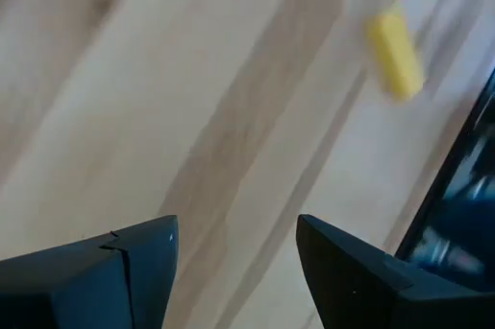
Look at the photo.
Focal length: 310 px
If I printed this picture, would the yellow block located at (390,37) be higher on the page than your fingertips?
Yes.
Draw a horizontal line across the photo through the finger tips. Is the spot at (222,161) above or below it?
Above.
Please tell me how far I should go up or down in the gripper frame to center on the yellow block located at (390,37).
Up: 7.5 cm.
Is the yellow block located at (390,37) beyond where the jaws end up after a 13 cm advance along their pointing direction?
Yes.
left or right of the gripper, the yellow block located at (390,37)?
Right.
